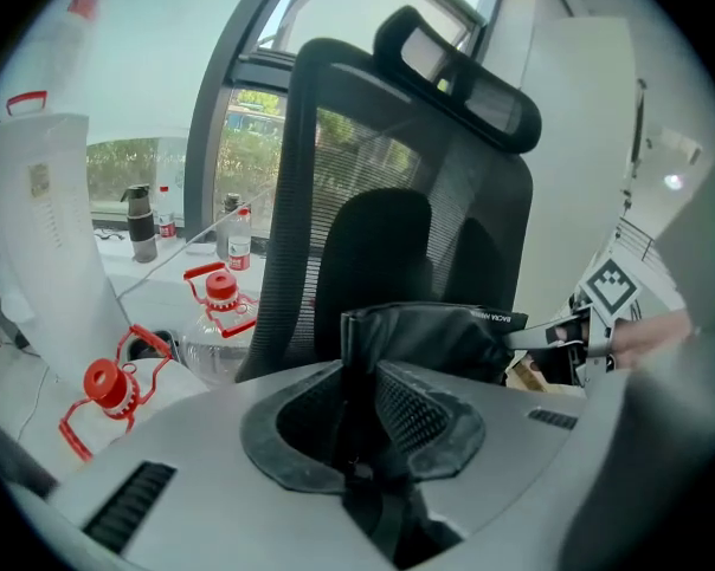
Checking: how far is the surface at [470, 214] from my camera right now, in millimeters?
245 millimeters

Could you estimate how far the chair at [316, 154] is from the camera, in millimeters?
164 millimeters

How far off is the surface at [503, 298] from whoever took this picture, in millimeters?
287 millimeters

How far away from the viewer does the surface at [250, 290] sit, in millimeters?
450 millimeters

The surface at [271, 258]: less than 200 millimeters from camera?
yes

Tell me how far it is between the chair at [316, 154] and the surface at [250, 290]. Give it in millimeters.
413 millimeters

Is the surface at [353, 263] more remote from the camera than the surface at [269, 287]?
yes

